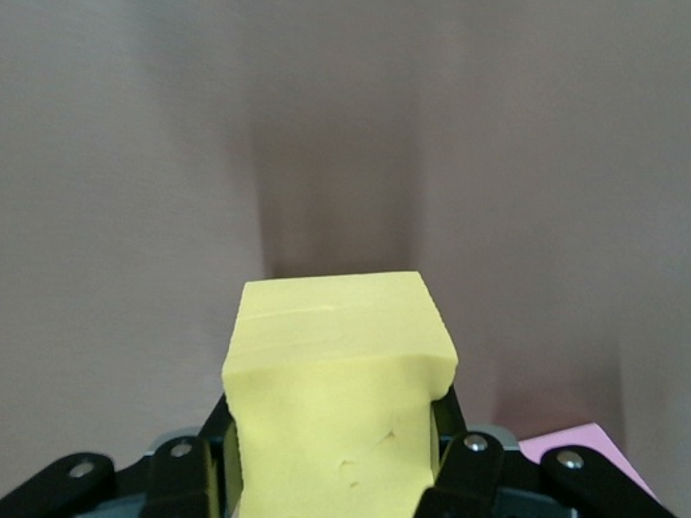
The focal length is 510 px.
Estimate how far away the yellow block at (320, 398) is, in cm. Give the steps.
True size ≈ 5.1 cm
Endpoints: (228, 398), (434, 398)
Size in the image = 434 - 228 = 206 px
Depth = focal length * true size / size in the image = 510 * 5.1 / 206 = 12.6 cm
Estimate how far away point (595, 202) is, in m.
0.233
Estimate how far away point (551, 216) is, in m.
0.230
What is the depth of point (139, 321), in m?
0.208
